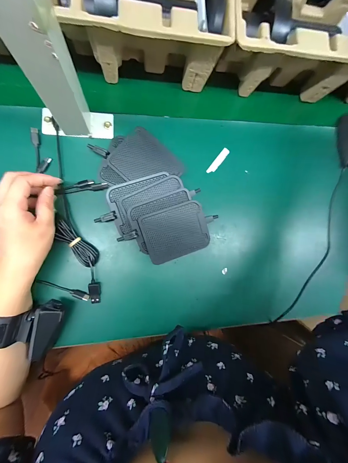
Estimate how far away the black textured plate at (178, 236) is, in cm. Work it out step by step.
Endpoints: (144, 243), (206, 221)
True size ≈ 10.1 cm
Size in pixels = √((206 − 144)² + (243 − 221)²) = 66 px
Focal length ≈ 210 px
Distance = focal length × true size / size in pixels = 210 × 10.1 / 66 = 32.1 cm
